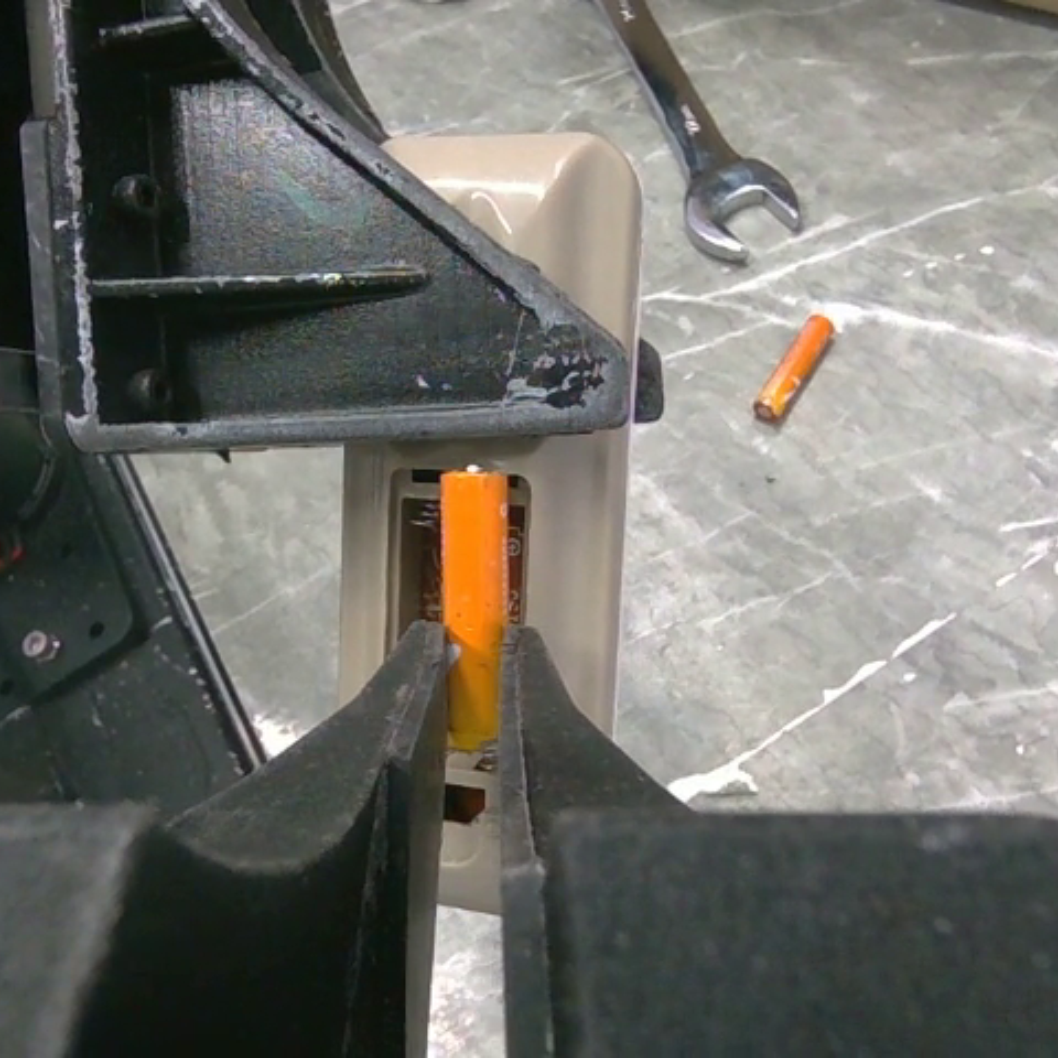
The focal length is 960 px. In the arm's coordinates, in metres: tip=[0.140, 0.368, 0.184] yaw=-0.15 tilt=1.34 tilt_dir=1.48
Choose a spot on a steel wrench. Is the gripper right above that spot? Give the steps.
Steel wrench: at (737, 181)
Going straight down, the gripper lands at: (474, 644)
Error right in the image ≈ 0.059 m
Error up in the image ≈ 0.246 m
Image right, in the arm's axes = (cos(yaw), sin(yaw)) = (cos(-0.15), sin(-0.15)) = (0.989, -0.149)
Image up, in the arm's axes = (-sin(yaw), cos(yaw)) = (0.149, 0.989)
Move = error right × image right + error up × image up = 0.059 × (0.989, -0.149) + 0.246 × (0.149, 0.989) = (0.095, 0.235) m
Goal = tip + move = (0.140, 0.368) + (0.095, 0.235) = (0.235, 0.603) m
Length of the move = √(0.095² + 0.235²) = 0.253 m
Lined up (within 0.02 m)? 0.253 ≥ 0.02, so no
